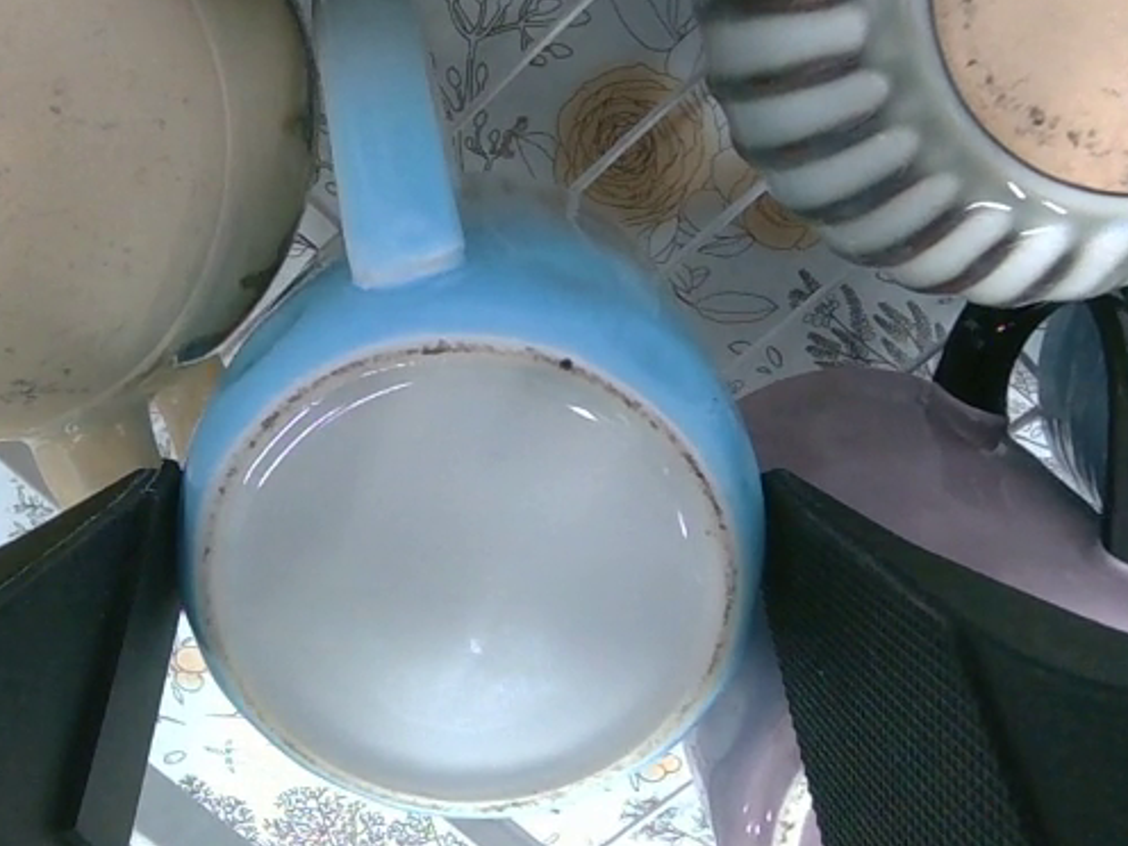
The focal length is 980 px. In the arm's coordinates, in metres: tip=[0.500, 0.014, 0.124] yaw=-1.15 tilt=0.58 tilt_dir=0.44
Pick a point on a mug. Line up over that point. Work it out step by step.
Mug: pixel (469, 540)
Spot straight below the gripper: (470, 479)
Error right in the image: about 0.002 m
Error up in the image: about 0.006 m (measured in the arm's xy plane; from this camera angle, the point appears below the landing spot)
Image right, in the arm's axes = (cos(yaw), sin(yaw)) = (cos(-1.15), sin(-1.15)) = (0.408, -0.913)
Image up, in the arm's axes = (-sin(yaw), cos(yaw)) = (0.913, 0.408)
Move = error right * image right + error up * image up = 0.002 * (0.408, -0.913) + 0.006 * (0.913, 0.408) = (0.006, 0.001) m
Target = tip + move = (0.500, 0.014) + (0.006, 0.001) = (0.506, 0.015) m
Distance to move = sqrt(0.006^2 + 0.001^2) = 0.006 m
Lined up to begin with (within 0.02 m)? 0.006 < 0.02, so yes
